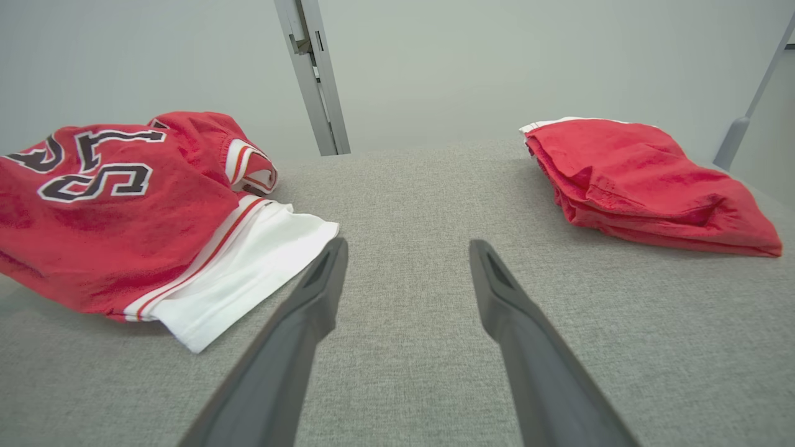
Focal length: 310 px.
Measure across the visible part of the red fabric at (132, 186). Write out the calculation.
True size ≈ 12.6 cm
Edge pixels: (124, 125), (147, 291)
Size in pixels = √((147 − 124)² + (291 − 125)²) = 168 px
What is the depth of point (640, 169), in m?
0.24
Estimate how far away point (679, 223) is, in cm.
20.5
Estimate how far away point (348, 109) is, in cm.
69.1
